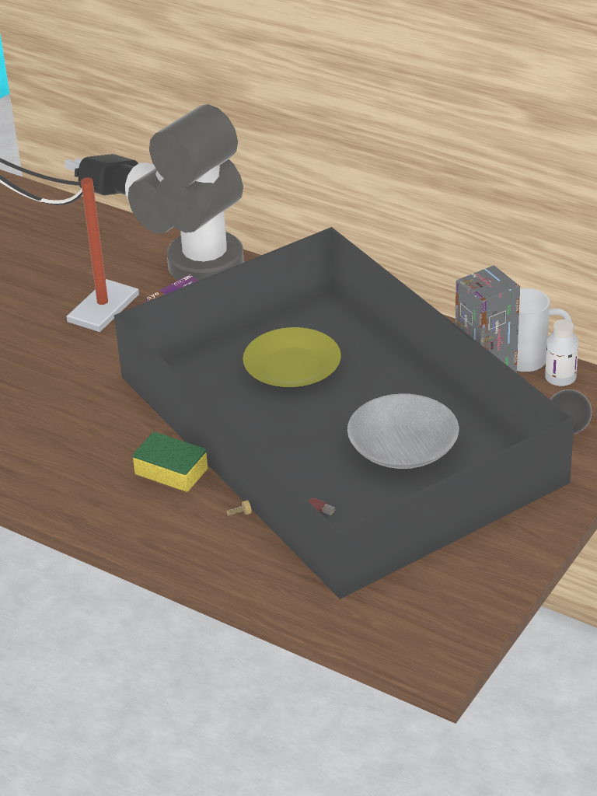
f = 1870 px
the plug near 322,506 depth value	2.6 m.
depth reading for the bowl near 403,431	2.8 m.
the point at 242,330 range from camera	3.0 m.
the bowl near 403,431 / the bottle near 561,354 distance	0.3 m.
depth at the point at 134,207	3.1 m.
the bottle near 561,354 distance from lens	2.8 m.
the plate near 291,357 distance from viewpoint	2.9 m.
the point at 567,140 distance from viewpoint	3.1 m.
